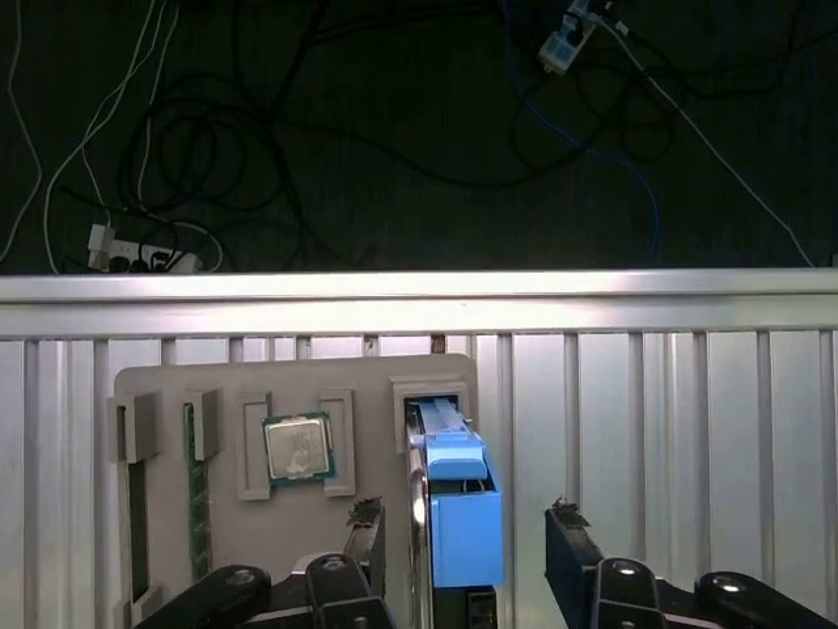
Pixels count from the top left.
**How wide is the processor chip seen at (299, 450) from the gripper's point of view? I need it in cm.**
Around 3.5 centimeters, I'd say.

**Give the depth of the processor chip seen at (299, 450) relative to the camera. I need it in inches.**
It's 11.2 inches away.

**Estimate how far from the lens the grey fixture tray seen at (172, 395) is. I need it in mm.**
291 millimeters or so.

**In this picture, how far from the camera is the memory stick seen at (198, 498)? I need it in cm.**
The depth is 27.9 centimeters.

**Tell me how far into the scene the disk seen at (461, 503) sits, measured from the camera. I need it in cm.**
Maybe 14.8 centimeters.

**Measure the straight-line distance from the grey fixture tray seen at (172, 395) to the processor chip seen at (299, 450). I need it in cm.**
It comes to 7.9 centimeters.

